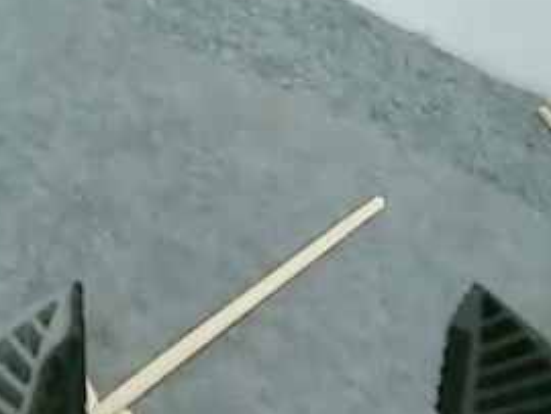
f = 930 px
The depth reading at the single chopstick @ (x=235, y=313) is 25.6 centimeters.
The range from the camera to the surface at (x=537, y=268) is 35.9 centimeters.
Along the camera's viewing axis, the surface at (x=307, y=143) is 31.0 centimeters out.
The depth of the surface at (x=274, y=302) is 26.7 centimeters.
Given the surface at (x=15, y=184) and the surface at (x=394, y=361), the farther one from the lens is the surface at (x=394, y=361).
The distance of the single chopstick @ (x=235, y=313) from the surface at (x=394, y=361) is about 5.8 centimeters.
